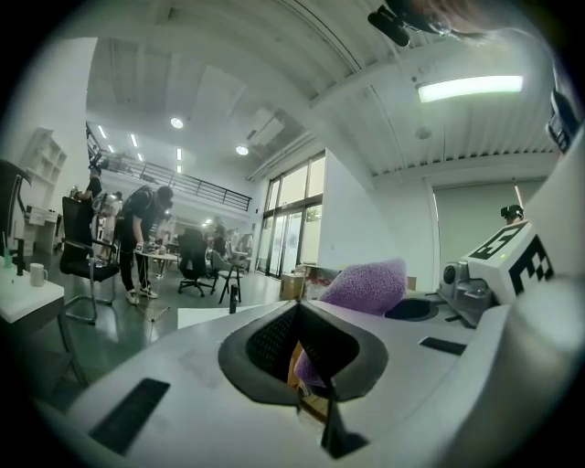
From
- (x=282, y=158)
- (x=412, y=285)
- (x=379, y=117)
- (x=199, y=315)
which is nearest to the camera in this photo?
(x=199, y=315)

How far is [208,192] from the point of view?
4.984 meters

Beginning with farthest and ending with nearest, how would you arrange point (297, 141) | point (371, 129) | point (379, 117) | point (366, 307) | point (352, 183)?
1. point (297, 141)
2. point (352, 183)
3. point (371, 129)
4. point (379, 117)
5. point (366, 307)

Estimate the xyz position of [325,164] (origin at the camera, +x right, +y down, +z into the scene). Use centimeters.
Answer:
(85.8, -186.8, 350.5)

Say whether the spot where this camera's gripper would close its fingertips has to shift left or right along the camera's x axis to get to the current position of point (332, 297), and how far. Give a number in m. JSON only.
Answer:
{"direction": "right", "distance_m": 0.023}

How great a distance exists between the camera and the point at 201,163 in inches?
182.00

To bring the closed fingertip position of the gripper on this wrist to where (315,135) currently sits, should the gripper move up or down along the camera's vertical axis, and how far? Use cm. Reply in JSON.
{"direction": "up", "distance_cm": 126.5}

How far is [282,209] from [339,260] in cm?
293.5

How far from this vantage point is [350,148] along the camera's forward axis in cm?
177.9

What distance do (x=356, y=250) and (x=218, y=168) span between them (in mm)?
5966

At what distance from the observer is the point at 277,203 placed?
209.69 inches

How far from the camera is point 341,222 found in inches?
113.23

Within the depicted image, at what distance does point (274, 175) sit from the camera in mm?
5894

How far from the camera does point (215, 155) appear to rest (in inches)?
189.29

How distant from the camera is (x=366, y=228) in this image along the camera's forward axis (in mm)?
2456

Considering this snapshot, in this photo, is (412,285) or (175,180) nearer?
(412,285)

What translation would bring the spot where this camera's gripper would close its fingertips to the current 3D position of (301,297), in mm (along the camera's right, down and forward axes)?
(127, 1229, 2498)

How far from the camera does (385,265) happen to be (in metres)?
0.105

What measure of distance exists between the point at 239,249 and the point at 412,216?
528.4cm

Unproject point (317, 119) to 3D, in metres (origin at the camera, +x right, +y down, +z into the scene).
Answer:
(0.258, -1.270, 1.272)

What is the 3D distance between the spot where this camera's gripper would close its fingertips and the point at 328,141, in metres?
1.956

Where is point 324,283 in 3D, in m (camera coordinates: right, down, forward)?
(0.508, 0.843, 2.201)

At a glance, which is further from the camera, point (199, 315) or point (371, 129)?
point (371, 129)

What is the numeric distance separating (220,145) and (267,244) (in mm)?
4244

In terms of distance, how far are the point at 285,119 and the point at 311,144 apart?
3.670ft

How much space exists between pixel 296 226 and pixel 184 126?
526.7cm

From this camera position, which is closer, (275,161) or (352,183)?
(352,183)
